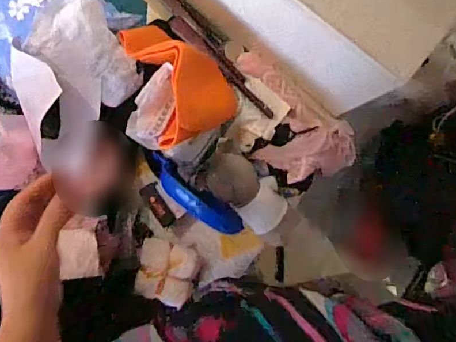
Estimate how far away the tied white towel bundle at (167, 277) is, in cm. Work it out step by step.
Edges: (183, 245), (165, 305)
Physical size ≈ 14.3 cm
Size in the image = √((183 - 165)² + (305 - 245)²) = 63 px
Focal length ≈ 450 px
Depth = focal length · physical size / size in the image = 450 · 14.3 / 63 = 102.1 cm
